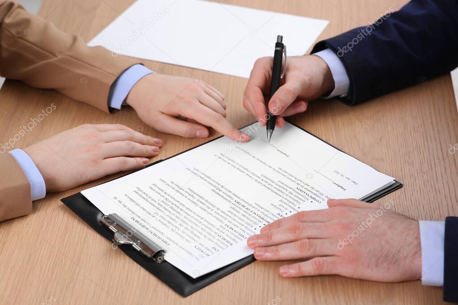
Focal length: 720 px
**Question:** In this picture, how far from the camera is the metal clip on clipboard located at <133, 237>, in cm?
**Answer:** 75.3 cm

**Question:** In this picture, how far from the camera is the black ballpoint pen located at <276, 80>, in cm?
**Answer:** 91.8 cm

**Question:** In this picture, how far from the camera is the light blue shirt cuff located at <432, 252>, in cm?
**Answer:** 72.5 cm

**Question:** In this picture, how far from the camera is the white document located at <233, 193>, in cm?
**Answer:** 81.4 cm

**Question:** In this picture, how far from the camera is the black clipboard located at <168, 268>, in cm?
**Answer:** 73.0 cm

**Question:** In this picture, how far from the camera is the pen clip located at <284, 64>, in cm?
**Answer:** 93.9 cm

